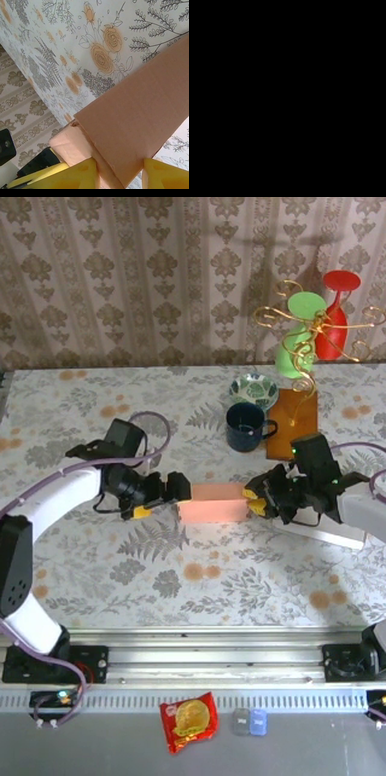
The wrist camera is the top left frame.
How far must the end effector travel sideways and vertically to aim directly at the box @ (150,112), in meters? Number only. Count left and down as positive.
(-0.016, -0.022)
